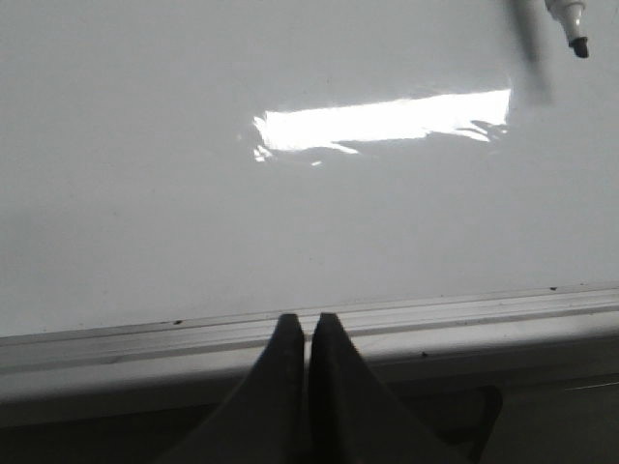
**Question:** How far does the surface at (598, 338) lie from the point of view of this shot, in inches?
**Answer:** 6.6 in

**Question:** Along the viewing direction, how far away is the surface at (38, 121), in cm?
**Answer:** 16.5 cm

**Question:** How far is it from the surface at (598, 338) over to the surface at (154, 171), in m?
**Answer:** 0.166 m

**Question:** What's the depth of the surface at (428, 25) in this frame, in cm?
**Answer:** 20.0 cm

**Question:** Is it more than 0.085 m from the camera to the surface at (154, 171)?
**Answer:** yes

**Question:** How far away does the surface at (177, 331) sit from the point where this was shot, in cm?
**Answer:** 15.4 cm

